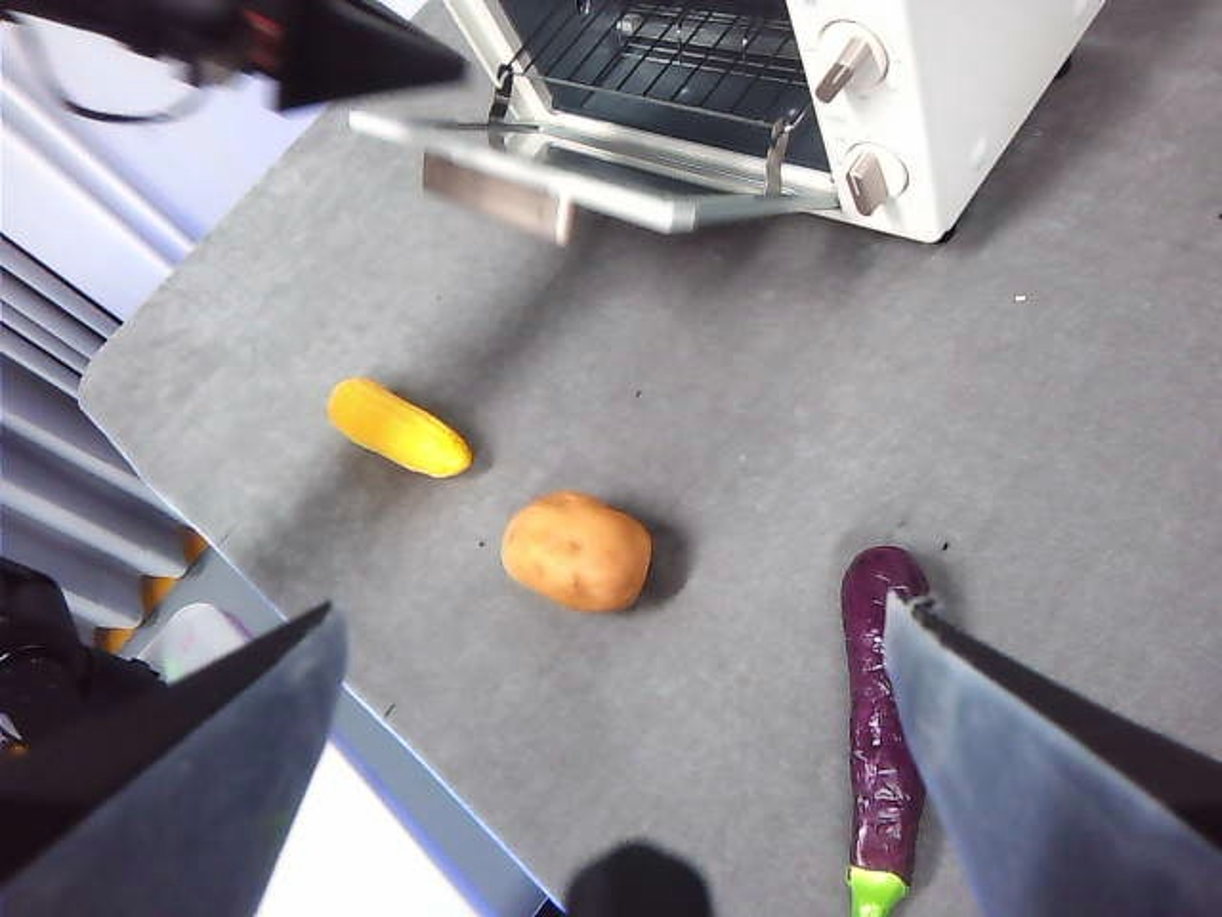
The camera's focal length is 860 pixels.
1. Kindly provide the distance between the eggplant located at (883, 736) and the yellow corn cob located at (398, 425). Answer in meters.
Approx. 0.363 m.
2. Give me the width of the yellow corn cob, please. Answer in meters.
Approx. 0.041 m.
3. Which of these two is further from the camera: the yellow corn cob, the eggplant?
The yellow corn cob.
